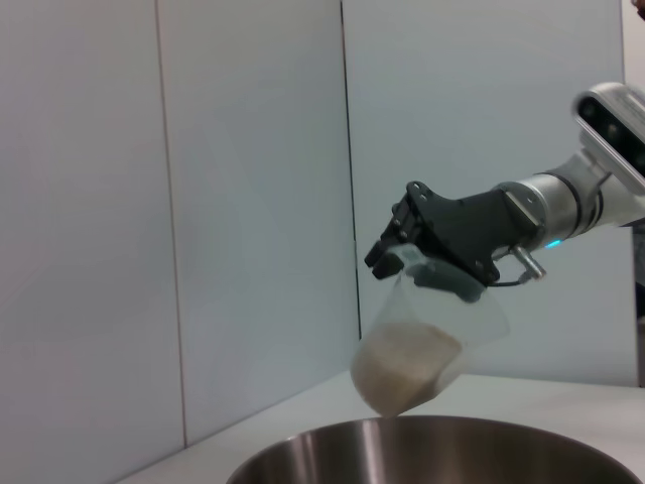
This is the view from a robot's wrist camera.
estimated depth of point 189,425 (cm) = 66.7
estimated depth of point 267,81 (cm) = 80.4
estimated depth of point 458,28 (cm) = 87.9
